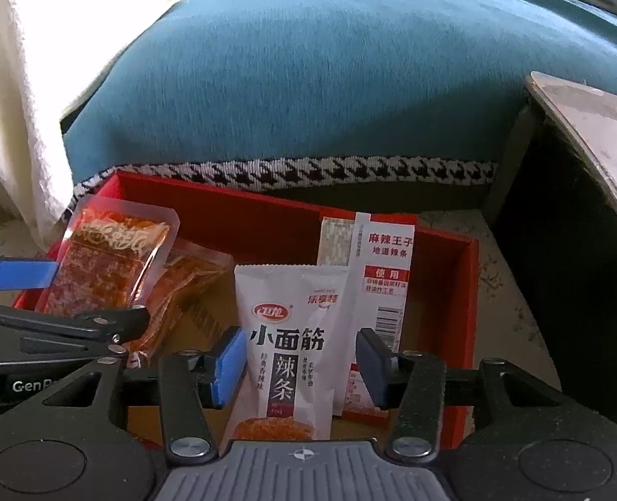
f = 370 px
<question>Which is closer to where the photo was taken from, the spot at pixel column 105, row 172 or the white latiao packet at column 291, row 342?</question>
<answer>white latiao packet at column 291, row 342</answer>
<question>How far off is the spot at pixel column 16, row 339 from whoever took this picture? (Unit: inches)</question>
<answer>3.7</answer>
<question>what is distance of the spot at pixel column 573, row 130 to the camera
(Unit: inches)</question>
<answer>7.1</answer>
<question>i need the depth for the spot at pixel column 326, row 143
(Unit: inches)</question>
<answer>10.3</answer>
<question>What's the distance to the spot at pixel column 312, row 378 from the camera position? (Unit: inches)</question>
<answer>8.0</answer>
